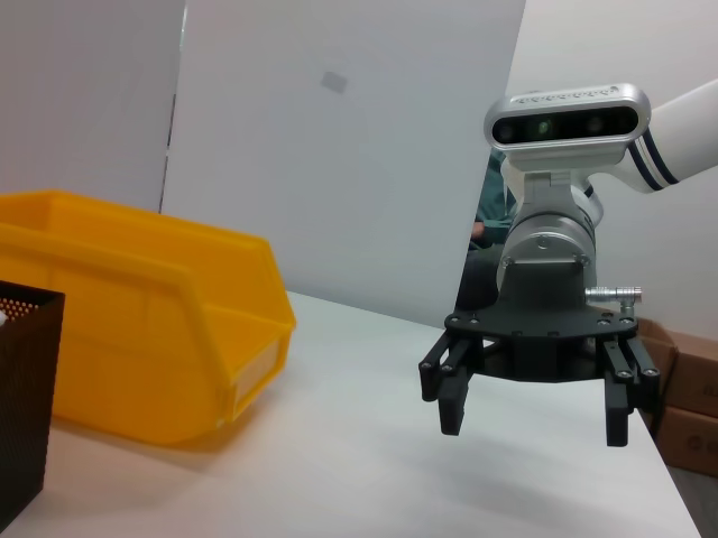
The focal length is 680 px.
Where along the depth axis is the pen holder at (20, 392), counting from the camera? Answer in millimetres.
314 mm
Where along the depth axis is the trash can at (136, 325), counting from the camera? Answer in millimetres.
410 mm
Where along the depth axis is the spot at (460, 215), counting from the camera? Answer in millimetres.
856 mm
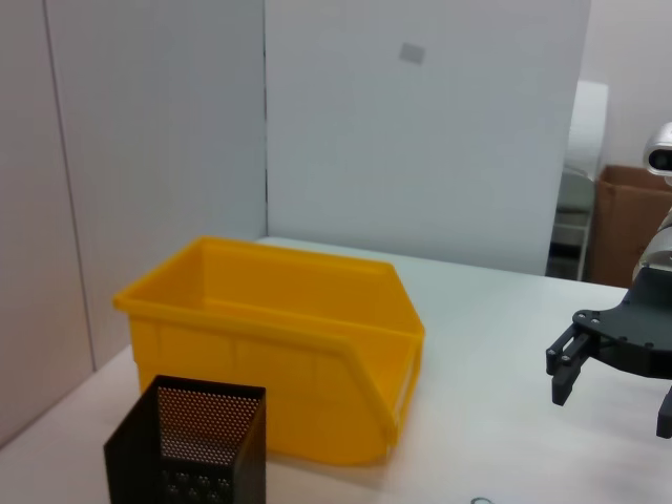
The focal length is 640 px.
Where along the depth axis is the trash can at (274, 356), counting from the camera? Answer in millimetres.
461 mm
Where along the depth axis is the spot at (553, 139), counting from the camera? Answer in millimetres.
827 mm
Where along the depth axis is the pen holder at (189, 441), counting from the camera? Answer in millimetres.
416 mm
